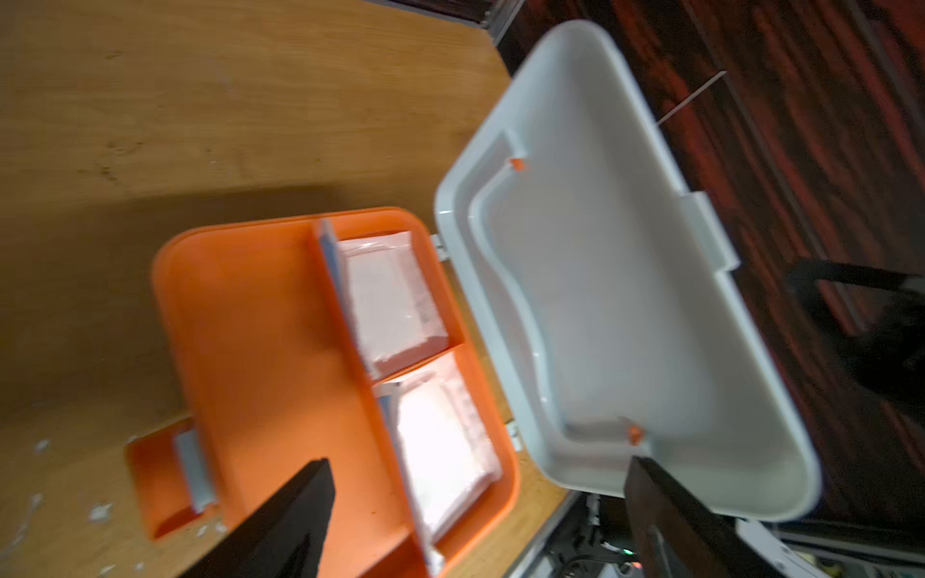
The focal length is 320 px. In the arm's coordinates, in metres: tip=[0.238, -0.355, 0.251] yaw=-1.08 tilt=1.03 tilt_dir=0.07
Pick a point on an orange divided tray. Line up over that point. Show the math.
Orange divided tray: at (277, 386)
Spot straight below the gripper: (351, 463)
Error right in the image ≈ -0.048 m
Error up in the image ≈ 0.038 m
Image right, in the arm's axes = (cos(yaw), sin(yaw)) = (cos(-1.08), sin(-1.08)) = (0.471, -0.882)
Image up, in the arm's axes = (-sin(yaw), cos(yaw)) = (0.882, 0.471)
Move = error right · image right + error up · image up = -0.048 · (0.471, -0.882) + 0.038 · (0.882, 0.471) = (0.011, 0.060) m
Goal = tip + move = (0.238, -0.355) + (0.011, 0.060) = (0.249, -0.295) m
Distance to move = √(0.011² + 0.060²) = 0.061 m
Lined up before the move (within 0.02 m)? 0.061 ≥ 0.02, so no
